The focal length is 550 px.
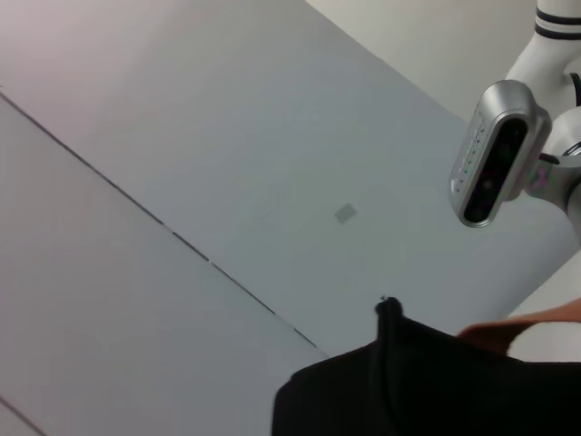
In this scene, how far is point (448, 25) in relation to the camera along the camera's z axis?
1.59m

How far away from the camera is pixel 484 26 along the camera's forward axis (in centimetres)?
157.5

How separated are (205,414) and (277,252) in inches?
9.91

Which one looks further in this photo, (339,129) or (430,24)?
(430,24)

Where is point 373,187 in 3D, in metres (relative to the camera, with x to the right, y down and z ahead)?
(0.130, -0.049, 0.806)

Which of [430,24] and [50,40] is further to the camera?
[430,24]

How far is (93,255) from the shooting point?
0.77m

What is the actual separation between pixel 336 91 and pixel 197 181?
249mm

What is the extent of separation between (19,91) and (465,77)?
3.954ft

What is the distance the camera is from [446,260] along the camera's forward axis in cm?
80.2

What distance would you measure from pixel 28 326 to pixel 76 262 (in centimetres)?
10.2

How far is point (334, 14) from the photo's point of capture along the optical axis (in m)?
1.66

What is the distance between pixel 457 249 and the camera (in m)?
0.80

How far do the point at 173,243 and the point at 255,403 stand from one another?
0.27m

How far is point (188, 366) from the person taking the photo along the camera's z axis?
0.74 m

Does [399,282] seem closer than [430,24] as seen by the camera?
Yes

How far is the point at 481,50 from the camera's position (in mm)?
1584

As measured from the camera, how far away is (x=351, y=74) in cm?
79.3

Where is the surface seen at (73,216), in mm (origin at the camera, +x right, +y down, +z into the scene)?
(-303, -6, 798)

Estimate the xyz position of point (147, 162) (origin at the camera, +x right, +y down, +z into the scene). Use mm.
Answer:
(-212, -91, 858)

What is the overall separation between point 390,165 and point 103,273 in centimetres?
43.1
